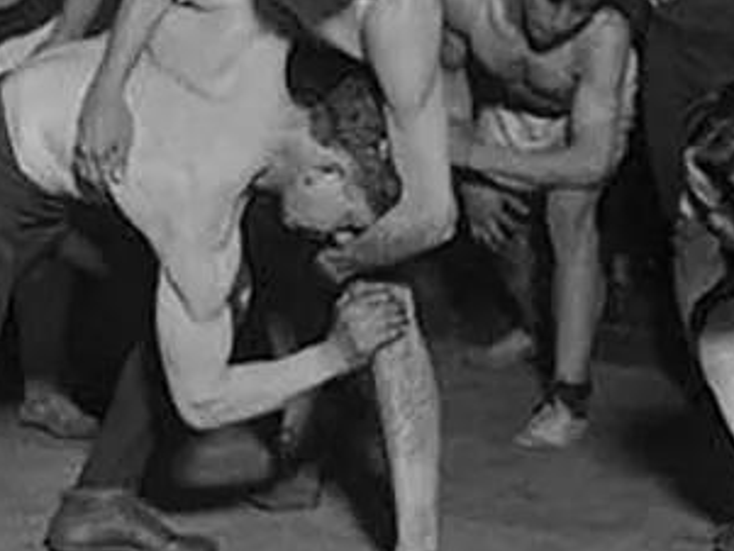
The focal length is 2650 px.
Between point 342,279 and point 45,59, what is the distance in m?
0.59

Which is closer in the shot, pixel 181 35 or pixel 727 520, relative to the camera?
pixel 181 35

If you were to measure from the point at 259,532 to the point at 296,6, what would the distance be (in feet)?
3.72

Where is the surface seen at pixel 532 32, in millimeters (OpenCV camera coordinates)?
(355, -520, 5685)

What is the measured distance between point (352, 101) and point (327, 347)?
0.39m

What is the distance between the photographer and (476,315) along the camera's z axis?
22.1ft

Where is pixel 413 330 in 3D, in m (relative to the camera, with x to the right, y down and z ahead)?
(0.07, 0.08, 4.04)

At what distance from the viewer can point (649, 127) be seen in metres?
5.84

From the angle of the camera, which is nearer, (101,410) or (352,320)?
(352,320)

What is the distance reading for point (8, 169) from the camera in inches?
159

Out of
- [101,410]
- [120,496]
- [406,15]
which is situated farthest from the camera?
[101,410]

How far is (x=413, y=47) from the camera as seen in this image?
3.85 meters

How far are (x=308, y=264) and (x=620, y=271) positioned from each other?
195cm

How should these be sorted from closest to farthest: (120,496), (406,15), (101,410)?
(406,15) → (120,496) → (101,410)

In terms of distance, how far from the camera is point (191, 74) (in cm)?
401

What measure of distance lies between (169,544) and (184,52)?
932 mm

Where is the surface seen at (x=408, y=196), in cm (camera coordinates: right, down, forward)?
(6, -12, 392)

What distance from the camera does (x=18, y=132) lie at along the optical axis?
4043mm

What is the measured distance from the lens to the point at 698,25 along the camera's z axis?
5695 millimetres

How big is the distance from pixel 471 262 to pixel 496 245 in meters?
0.47

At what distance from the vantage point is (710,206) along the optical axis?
141 inches

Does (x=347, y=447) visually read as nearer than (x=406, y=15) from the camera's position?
No

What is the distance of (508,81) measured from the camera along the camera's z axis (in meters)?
5.88
